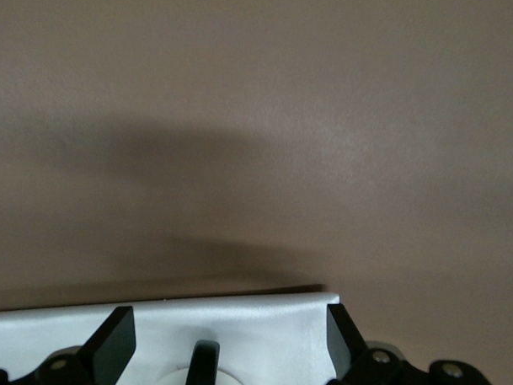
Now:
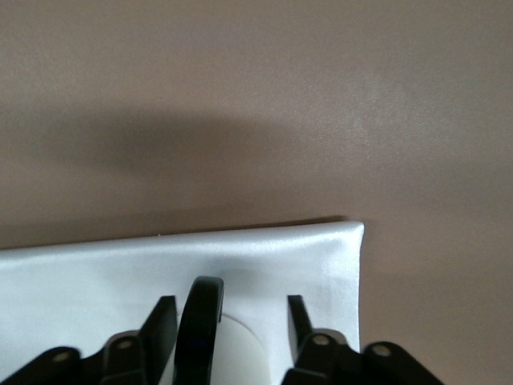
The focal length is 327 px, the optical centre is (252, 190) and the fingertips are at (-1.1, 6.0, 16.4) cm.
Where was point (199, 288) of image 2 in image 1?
[200, 353]
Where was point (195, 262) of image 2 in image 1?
[195, 327]
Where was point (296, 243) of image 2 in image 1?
[282, 311]
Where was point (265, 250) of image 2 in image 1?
[256, 317]
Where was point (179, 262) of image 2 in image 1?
[182, 327]
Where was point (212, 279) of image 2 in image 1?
[211, 342]
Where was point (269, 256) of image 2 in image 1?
[260, 323]
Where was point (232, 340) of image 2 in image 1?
out of view
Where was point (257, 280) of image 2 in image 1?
[249, 343]
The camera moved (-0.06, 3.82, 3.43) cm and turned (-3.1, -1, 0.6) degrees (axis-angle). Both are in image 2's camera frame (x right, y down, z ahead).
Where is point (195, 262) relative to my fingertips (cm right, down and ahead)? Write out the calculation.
Same point in image 1: (195, 327)
Lens distortion: small
Corrected for the turn = (195, 327) rotated by (3.1, 1, -0.6) degrees = (203, 307)
Parallax in y = 307 − 262 = 45 px
Pixels from centre = 307 − 190 = 117 px
Depth = (focal length × move down − pixels from centre × move ahead) / parallax = (327 × 3.82 − 117 × 3.43) / 45 = (1249.14 − 401.31) / 45 = 847.83 / 45 = 18.8 cm
Right of the camera = (x − centre x) × depth / focal length = (195 − 252) × 18.8 / 327 = -3.3 cm
Down from the camera = (y − centre y) × depth / focal length = (262 − 190) × 18.8 / 327 = 4.1 cm
Offset = (right, down, depth) − fingertips = (-3.3, 4.1, 18.8) − (-1.1, 6.0, 16.4) = (-2.2, -1.9, 2.4) cm
Is that point where the fingertips would close? no
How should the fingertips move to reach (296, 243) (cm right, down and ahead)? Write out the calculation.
Same point in image 1: (282, 311)
Lens distortion: small
Corrected for the turn = (282, 311) rotated by (3.1, 1, -0.6) degrees = (288, 291)
Parallax in y = 291 − 243 = 48 px
Pixels from centre = 291 − 190 = 101 px
Depth = (focal length × move down − pixels from centre × move ahead) / parallax = (327 × 3.82 − 101 × 3.43) / 48 = (1249.14 − 346.43) / 48 = 902.71 / 48 = 18.8 cm
Right of the camera = (x − centre x) × depth / focal length = (296 − 252) × 18.8 / 327 = 2.5 cm
Down from the camera = (y − centre y) × depth / focal length = (243 − 190) × 18.8 / 327 = 3.0 cm
Offset = (right, down, depth) − fingertips = (2.5, 3.0, 18.8) − (-1.1, 6.0, 16.4) = (3.6, -3.0, 2.4) cm
Is that point where the fingertips would close? no
